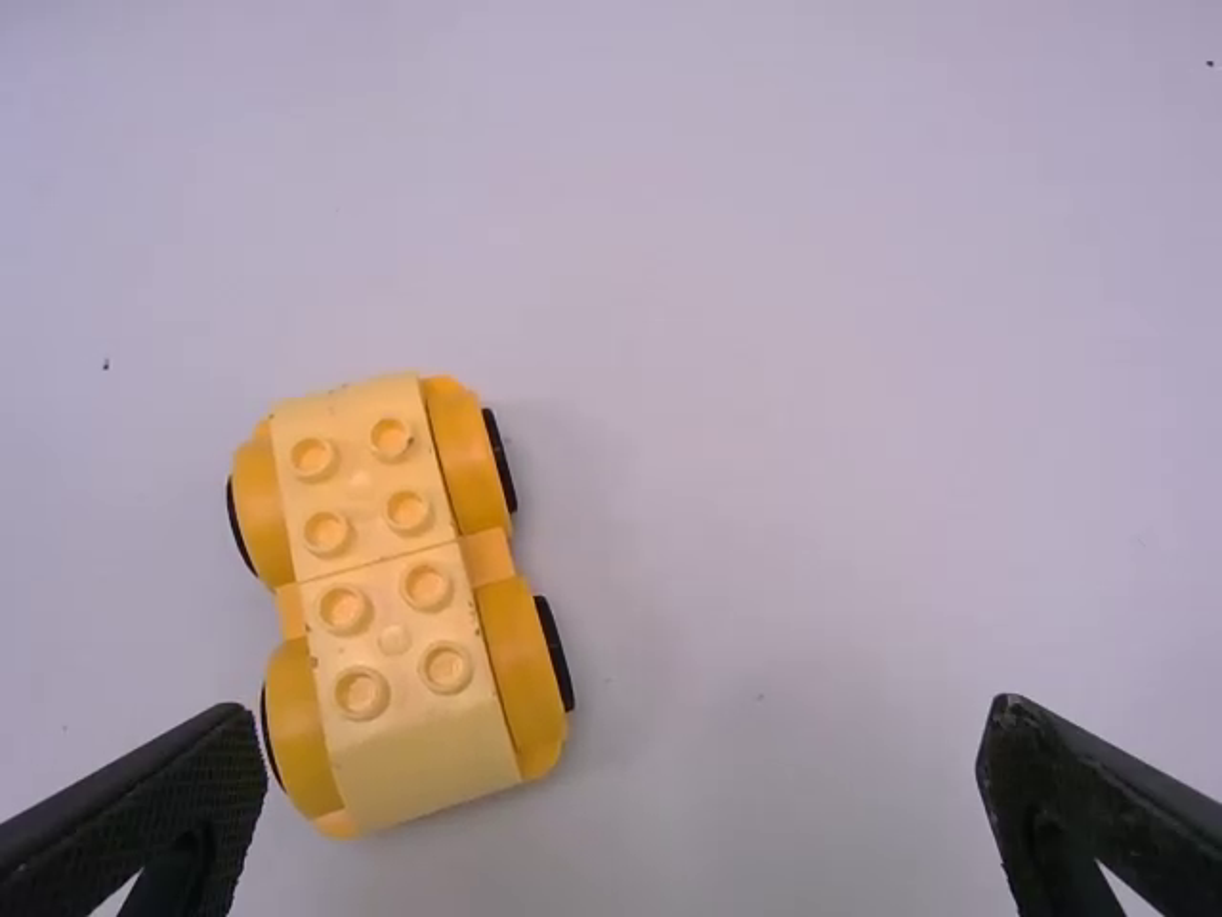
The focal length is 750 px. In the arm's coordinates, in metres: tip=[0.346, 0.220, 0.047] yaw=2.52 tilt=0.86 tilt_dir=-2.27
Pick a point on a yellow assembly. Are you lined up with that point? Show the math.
Yellow assembly: at (417, 692)
Spot straight below the gripper: (586, 760)
Offset right in the picture: about -0.033 m
Offset up in the picture: about 0.011 m
Picture right, in the arm's axes = (cos(yaw), sin(yaw)) = (cos(2.52), sin(2.52)) = (-0.813, 0.582)
Picture up, in the arm's axes = (-sin(yaw), cos(yaw)) = (-0.582, -0.813)
Move = offset right * picture right + offset up * picture up = -0.033 * (-0.813, 0.582) + 0.011 * (-0.582, -0.813) = (0.020, -0.028) m
Target = tip + move = (0.346, 0.220) + (0.020, -0.028) = (0.366, 0.192) m
Distance to move = sqrt(0.020^2 + (-0.028)^2) = 0.034 m
Lined up (within 0.02 m)? 0.034 >= 0.02, so no
